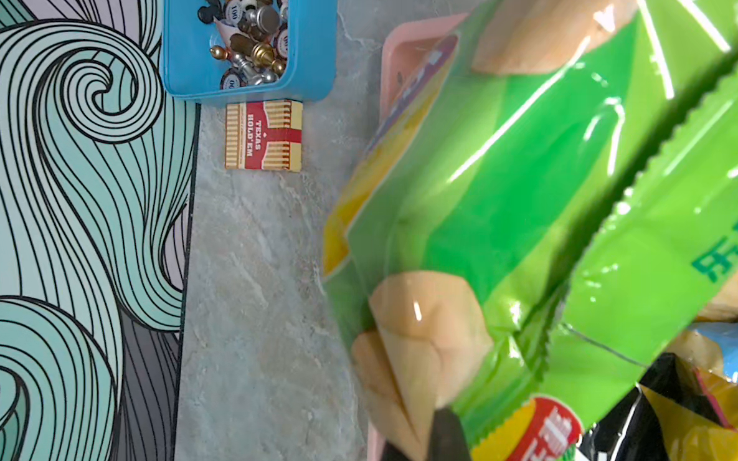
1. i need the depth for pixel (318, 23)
That's 38.3 cm.
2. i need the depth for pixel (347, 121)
That's 40.8 cm.
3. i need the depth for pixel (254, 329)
That's 50.2 cm.
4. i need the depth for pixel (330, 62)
That's 40.2 cm.
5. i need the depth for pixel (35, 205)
That's 46.5 cm.
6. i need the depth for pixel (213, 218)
That's 53.0 cm.
